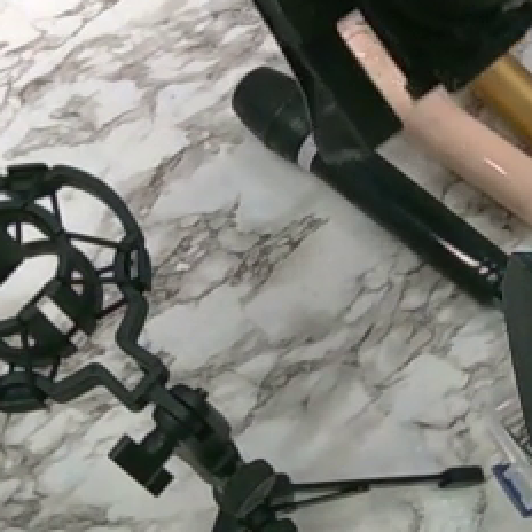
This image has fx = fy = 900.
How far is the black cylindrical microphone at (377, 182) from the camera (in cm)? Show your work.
Actual size ≈ 3.2 cm
Edges: (357, 207), (391, 165)
Size in the image = √((391 - 357)² + (207 - 165)²) = 54 px
Distance = focal length × actual size / size in the image = 900 × 3.2 / 54 = 53.3 cm
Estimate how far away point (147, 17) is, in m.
0.65
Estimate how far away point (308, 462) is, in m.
0.47
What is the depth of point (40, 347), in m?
0.32
